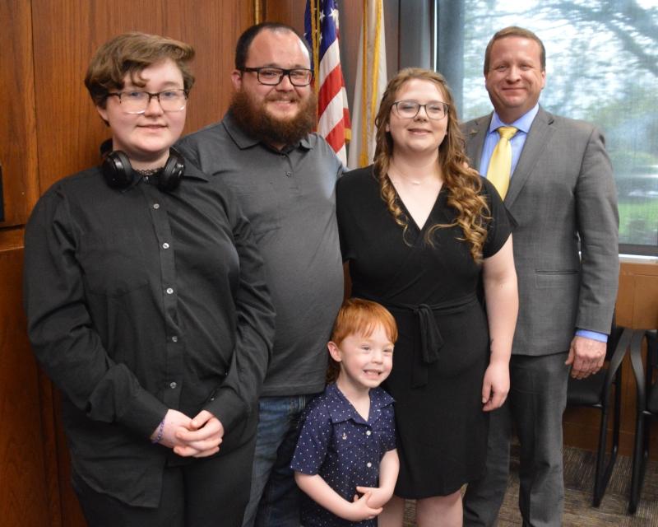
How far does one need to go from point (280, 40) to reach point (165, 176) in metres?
0.65

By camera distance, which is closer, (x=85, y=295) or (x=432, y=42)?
(x=85, y=295)

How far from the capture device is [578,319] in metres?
2.15

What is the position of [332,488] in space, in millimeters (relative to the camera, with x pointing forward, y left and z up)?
(1847, -11, -646)

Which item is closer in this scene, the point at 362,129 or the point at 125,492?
the point at 125,492

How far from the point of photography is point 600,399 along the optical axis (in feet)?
9.77

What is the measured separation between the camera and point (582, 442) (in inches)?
141

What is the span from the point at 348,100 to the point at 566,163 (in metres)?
1.79

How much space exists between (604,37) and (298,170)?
104 inches

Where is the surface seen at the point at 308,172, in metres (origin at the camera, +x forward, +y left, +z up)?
(1.88, 0.06, 0.27)

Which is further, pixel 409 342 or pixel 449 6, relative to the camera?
pixel 449 6

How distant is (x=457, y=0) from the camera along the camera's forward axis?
4.05m

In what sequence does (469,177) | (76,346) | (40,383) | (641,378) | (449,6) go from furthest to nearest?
(449,6) > (641,378) > (469,177) > (40,383) > (76,346)

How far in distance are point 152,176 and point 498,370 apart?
1202 millimetres

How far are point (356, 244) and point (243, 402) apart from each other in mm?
636

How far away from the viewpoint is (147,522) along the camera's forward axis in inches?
53.6

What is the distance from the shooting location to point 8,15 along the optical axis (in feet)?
4.91

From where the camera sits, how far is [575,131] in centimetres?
217

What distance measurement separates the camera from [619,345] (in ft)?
10.1

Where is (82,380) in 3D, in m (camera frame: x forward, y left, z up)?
(1.27, 0.49, -0.23)

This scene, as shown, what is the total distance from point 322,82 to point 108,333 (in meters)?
2.09

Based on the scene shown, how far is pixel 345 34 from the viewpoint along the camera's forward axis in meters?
3.55

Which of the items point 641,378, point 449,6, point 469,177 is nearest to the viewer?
point 469,177
